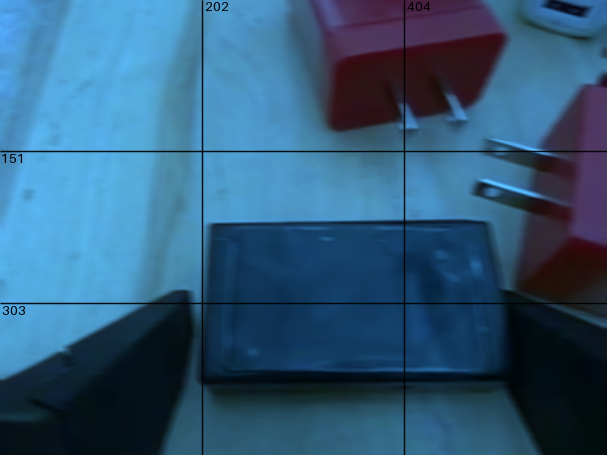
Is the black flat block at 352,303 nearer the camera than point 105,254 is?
Yes
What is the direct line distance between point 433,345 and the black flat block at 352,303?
About 1.7 cm.
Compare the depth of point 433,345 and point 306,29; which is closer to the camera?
Pretty sure it's point 433,345.
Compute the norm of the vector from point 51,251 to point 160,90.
Around 5.6 cm.
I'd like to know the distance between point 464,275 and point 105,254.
Looks like 8.3 cm.
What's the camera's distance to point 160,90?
Approximately 14.0 cm.
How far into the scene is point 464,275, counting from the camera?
The camera is 10.0 cm from point 464,275.
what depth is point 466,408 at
I'd estimate 10.4 cm.
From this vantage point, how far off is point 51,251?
Around 11.6 cm.
